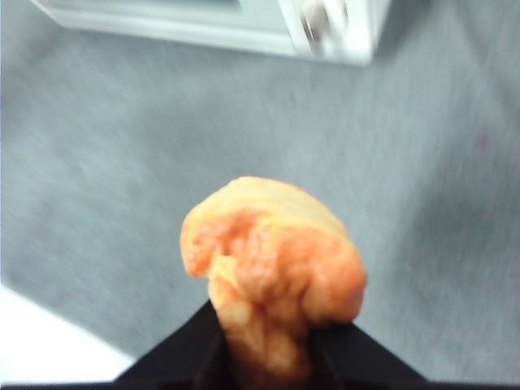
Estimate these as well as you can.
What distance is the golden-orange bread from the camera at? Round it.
8 cm.

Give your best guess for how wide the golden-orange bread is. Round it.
4 cm.

